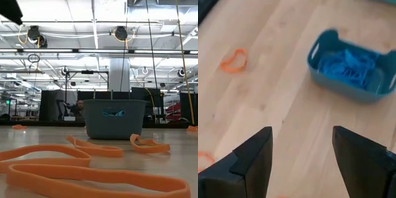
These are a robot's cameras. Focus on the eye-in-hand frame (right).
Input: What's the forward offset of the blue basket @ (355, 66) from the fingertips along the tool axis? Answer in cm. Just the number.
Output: 27
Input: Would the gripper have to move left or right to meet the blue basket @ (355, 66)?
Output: right
